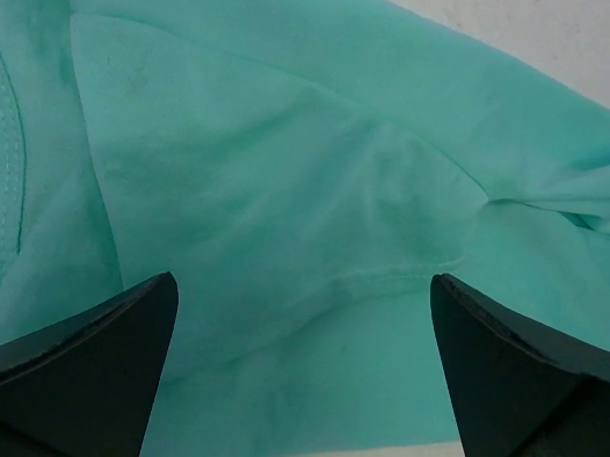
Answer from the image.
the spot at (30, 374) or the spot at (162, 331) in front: the spot at (30, 374)
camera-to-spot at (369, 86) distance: 21.7cm
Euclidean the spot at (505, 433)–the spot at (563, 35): 27.2cm
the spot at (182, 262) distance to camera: 18.9cm
